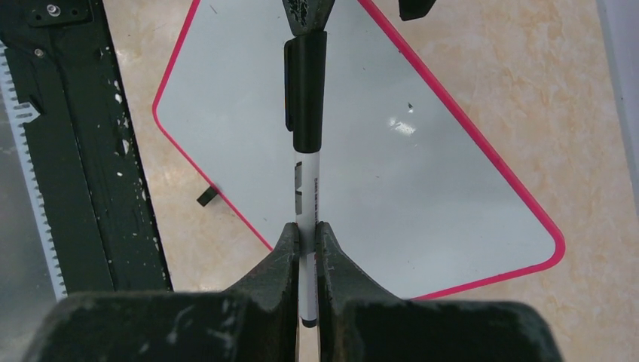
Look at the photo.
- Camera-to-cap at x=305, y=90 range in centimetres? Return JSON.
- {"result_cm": 11}
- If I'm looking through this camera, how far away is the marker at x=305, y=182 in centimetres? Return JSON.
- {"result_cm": 13}
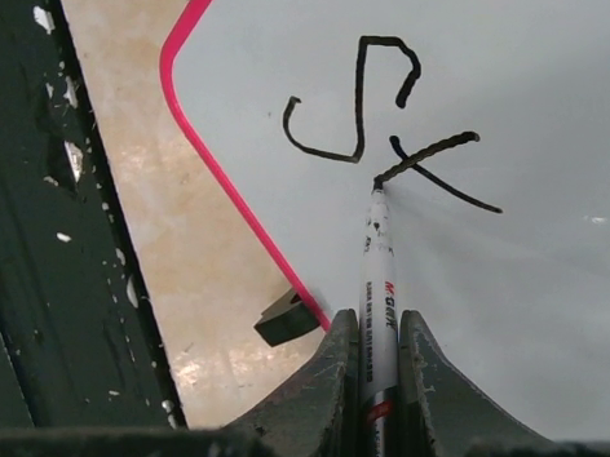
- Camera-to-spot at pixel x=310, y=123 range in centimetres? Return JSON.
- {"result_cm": 19}
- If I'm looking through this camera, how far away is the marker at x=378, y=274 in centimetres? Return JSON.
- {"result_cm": 15}
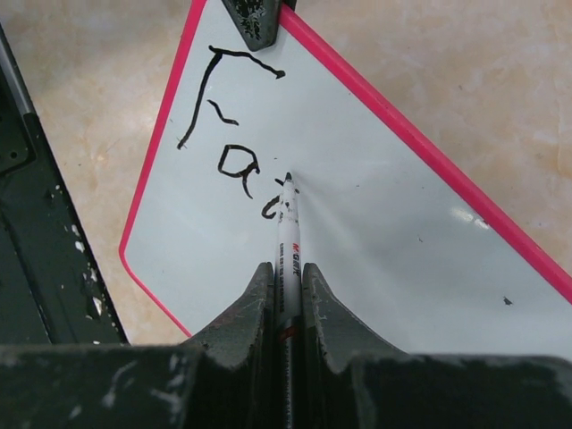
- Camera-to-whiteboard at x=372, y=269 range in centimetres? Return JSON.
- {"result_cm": 19}
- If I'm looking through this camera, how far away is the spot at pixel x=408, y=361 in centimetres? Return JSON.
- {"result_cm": 3}
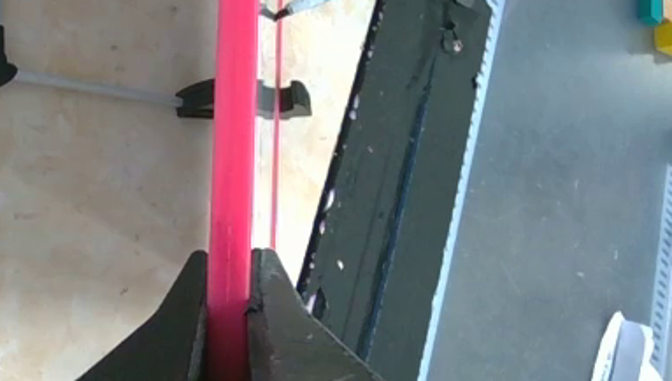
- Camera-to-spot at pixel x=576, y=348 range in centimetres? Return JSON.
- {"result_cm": 68}
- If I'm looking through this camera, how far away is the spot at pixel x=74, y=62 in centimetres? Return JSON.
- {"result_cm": 34}
